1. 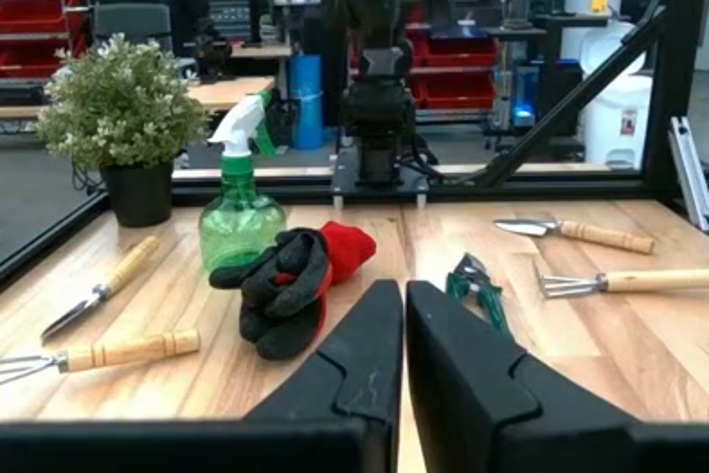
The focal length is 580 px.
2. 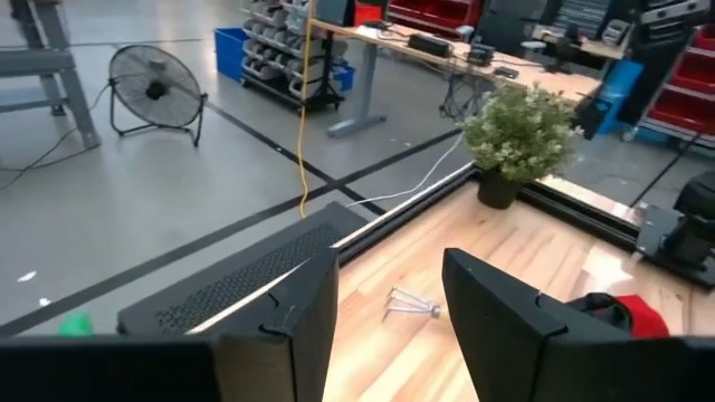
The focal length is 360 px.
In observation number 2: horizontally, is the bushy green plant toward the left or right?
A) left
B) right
B)
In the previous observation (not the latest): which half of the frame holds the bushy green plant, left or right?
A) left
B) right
A)
